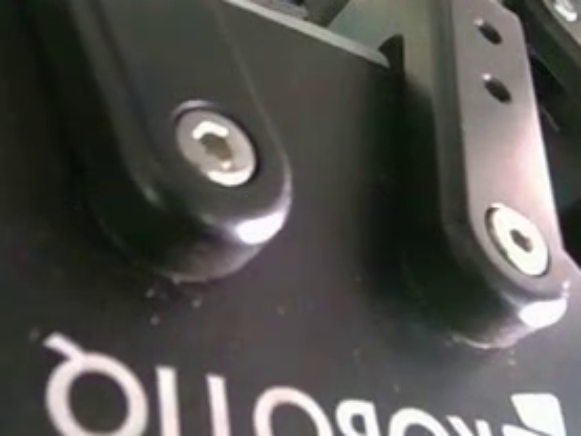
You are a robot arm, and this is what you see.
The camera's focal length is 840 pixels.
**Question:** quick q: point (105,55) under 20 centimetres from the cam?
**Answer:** yes

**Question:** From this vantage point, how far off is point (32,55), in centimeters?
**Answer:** about 8.0 centimetres

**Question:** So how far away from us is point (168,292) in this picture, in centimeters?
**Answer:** about 7.3 centimetres

